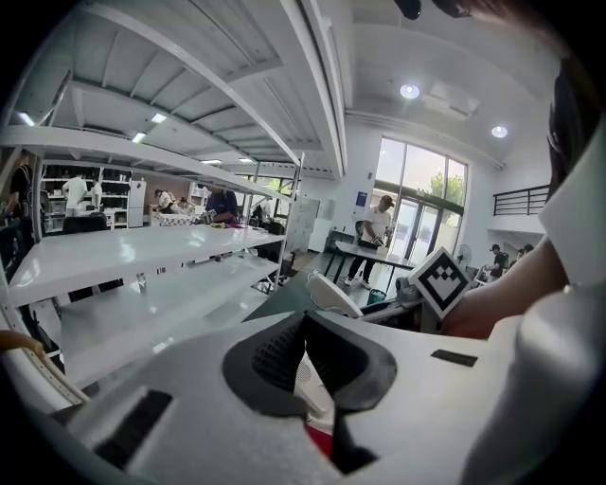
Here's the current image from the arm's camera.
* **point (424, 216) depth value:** 3.89 meters
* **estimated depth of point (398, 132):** 3.55 meters
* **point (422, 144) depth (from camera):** 3.47 meters
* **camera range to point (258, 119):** 0.71 meters
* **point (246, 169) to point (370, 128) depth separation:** 1.39 meters
